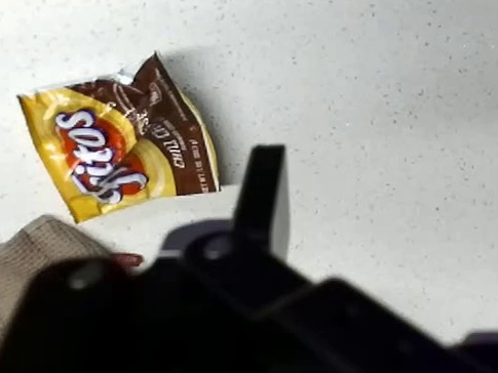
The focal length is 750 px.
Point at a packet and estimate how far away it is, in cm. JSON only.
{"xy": [120, 137], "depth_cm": 54.6}
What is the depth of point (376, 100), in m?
0.576
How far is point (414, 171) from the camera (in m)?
0.596
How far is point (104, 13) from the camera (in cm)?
55.2
